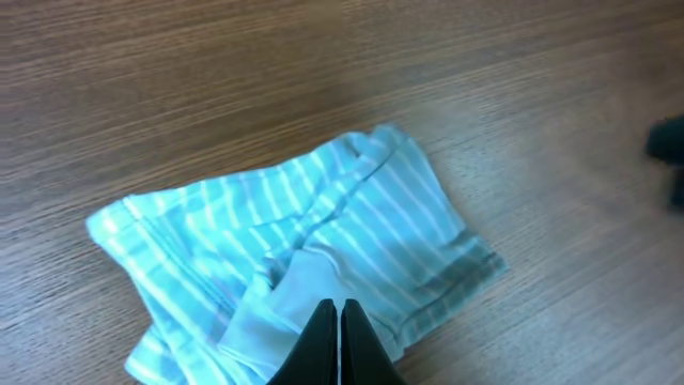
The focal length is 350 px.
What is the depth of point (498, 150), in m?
0.236
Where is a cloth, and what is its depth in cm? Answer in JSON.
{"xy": [333, 225], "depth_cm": 17.2}
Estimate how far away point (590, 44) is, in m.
0.272
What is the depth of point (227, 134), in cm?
18.5
